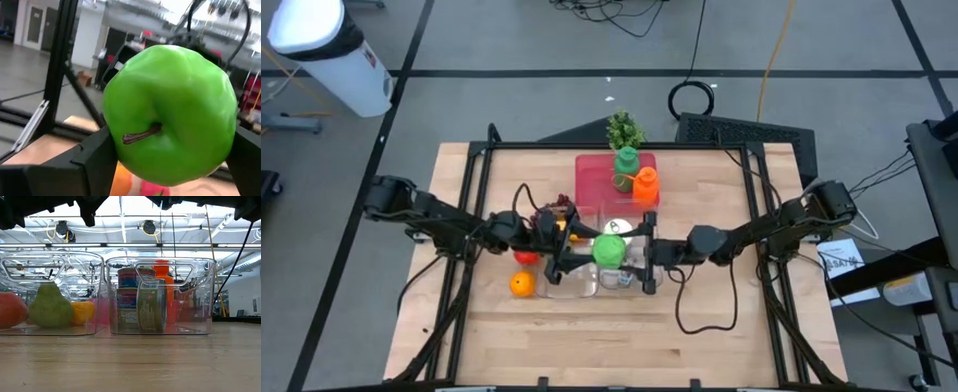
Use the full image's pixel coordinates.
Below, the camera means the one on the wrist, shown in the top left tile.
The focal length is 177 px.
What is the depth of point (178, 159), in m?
0.080
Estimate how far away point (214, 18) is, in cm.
399.5
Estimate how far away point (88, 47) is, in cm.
453.5
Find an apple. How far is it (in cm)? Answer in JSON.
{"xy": [171, 122], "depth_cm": 8.0}
